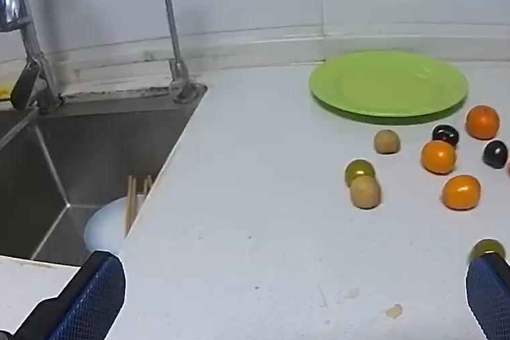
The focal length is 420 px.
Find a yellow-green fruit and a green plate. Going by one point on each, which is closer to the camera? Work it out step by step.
Yellow-green fruit: pixel (358, 167), depth ≈ 37.7 cm
Green plate: pixel (396, 85), depth ≈ 57.4 cm
Compare the depths: 37.7 < 57.4
Closer to the camera: yellow-green fruit
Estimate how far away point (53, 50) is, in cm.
70.0
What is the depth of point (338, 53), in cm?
66.9
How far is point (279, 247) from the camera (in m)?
0.327
